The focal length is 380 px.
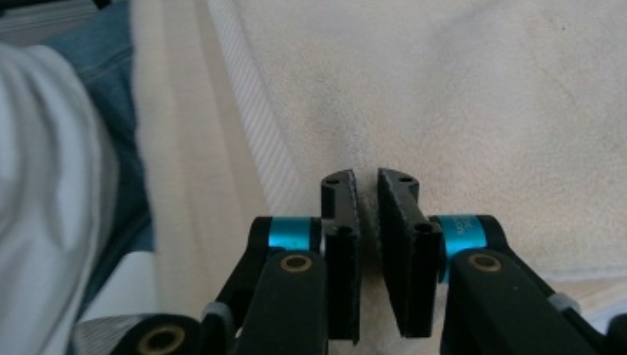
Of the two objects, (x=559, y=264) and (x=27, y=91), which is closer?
(x=559, y=264)

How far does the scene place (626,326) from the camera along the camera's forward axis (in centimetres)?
5.3

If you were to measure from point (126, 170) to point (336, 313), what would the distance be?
0.262 meters

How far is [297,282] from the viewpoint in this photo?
0.212 ft

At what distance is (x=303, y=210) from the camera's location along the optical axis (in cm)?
16.0

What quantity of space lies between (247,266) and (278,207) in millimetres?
83

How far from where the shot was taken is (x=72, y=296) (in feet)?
0.734

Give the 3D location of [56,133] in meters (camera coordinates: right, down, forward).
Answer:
(-0.175, -0.030, 0.265)

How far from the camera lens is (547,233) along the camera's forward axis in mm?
156

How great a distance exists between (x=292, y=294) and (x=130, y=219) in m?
0.257

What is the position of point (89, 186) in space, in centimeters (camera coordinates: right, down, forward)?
(-14.8, 0.6, 25.5)

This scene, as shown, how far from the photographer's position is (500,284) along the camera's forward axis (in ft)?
0.204

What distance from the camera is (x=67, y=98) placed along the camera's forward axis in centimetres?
28.3

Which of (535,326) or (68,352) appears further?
(68,352)

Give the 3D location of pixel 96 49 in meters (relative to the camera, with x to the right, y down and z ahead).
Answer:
(-0.191, -0.113, 0.343)

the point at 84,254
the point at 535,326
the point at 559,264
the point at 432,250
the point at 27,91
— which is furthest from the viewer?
the point at 27,91

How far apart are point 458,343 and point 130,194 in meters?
0.276

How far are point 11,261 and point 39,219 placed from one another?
1.06 inches

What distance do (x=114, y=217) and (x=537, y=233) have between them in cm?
26.4

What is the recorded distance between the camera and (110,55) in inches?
13.41

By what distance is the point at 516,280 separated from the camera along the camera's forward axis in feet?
0.207

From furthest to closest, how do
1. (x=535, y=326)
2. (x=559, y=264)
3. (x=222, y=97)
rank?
(x=222, y=97), (x=559, y=264), (x=535, y=326)

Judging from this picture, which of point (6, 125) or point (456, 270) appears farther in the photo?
point (6, 125)
